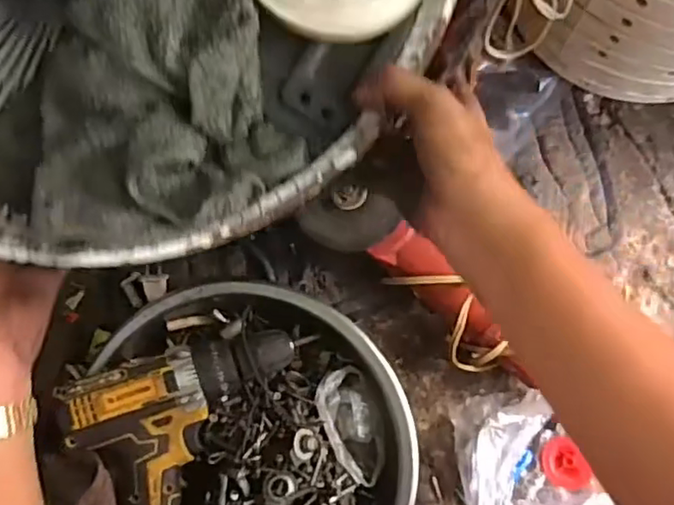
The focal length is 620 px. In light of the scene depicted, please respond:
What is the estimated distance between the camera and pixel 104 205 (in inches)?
13.48

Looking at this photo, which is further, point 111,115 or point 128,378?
point 128,378

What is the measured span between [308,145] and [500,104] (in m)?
0.283

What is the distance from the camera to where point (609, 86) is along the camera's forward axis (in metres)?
0.536

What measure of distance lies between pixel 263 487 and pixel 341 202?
248 millimetres

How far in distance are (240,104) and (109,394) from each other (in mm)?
273

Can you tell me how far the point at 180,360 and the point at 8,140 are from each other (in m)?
0.217

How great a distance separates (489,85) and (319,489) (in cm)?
39.0

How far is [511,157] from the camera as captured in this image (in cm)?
58.9

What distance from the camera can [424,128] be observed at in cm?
32.5

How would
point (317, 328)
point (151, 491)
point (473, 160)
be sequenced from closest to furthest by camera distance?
1. point (473, 160)
2. point (151, 491)
3. point (317, 328)

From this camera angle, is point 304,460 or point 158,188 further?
point 304,460

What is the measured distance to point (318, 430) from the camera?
51.0 cm

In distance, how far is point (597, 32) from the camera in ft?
1.548

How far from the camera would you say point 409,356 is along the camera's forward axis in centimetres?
61.2

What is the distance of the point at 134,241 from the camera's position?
33.6cm

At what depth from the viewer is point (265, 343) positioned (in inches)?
20.64

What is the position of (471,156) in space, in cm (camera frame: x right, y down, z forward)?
(6.8, -4.8, 31.8)

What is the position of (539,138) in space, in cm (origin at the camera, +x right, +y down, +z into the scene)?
(19.1, -10.7, 59.5)

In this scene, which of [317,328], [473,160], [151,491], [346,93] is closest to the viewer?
[473,160]

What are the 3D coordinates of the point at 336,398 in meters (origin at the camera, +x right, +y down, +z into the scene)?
(-0.001, 0.126, 0.532)

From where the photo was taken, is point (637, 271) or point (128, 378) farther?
point (637, 271)

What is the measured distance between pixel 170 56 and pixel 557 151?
0.395 m
